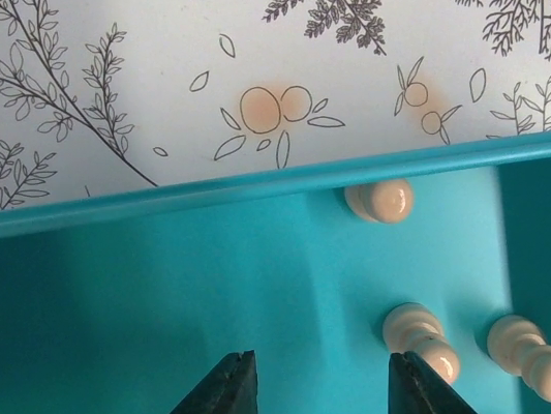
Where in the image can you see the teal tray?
(132, 276)

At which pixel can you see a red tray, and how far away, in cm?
Not visible.

